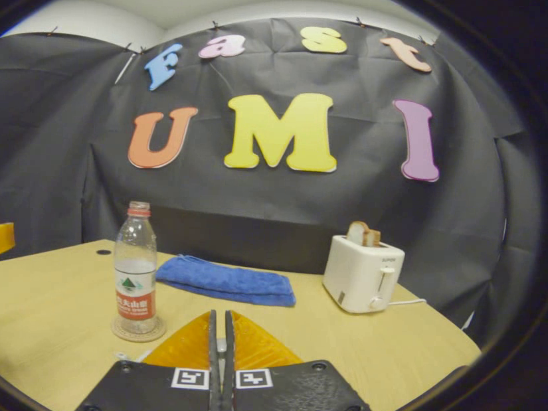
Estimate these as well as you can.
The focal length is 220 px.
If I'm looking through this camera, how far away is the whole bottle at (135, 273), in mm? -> around 211 mm
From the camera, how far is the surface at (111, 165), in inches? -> around 28.2 in
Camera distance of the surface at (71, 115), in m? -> around 0.575 m
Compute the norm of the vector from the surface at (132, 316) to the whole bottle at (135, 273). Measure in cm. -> around 7.9 cm
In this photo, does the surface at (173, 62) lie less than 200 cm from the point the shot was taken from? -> yes
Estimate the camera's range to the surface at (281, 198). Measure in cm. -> around 63.7 cm
